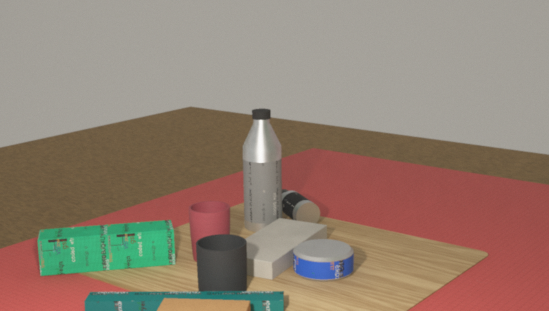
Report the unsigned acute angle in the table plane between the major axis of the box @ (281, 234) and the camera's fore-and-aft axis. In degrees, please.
28 deg.
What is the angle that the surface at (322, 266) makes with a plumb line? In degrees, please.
0 deg.
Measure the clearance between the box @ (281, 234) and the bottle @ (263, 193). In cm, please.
1.4 centimetres.
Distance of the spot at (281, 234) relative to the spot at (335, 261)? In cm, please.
14.5 centimetres.
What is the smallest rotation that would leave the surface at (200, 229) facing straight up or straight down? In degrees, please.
88 deg.
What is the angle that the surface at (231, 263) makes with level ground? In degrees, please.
90 deg.
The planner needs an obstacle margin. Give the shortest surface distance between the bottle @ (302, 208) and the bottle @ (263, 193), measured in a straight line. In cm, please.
1.3 centimetres.
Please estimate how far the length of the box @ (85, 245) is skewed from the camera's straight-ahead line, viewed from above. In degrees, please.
79 deg.
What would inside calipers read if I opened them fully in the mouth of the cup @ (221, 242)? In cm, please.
6.2 centimetres.
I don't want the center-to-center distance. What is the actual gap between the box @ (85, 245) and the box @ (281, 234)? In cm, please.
7.2 centimetres.
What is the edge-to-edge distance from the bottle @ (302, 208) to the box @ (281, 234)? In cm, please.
3.0 centimetres.
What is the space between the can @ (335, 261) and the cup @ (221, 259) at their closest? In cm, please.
7.6 centimetres.
